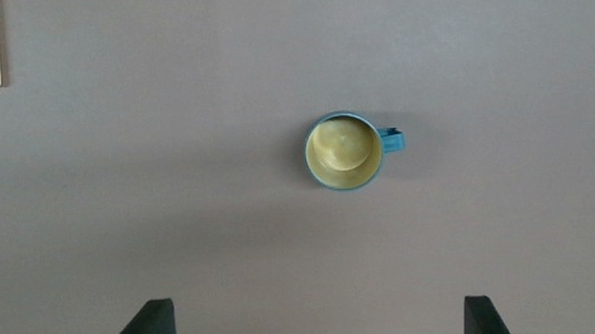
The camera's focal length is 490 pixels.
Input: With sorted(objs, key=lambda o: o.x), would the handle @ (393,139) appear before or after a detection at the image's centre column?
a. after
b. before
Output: a
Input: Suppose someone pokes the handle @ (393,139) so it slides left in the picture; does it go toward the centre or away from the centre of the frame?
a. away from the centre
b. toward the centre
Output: b
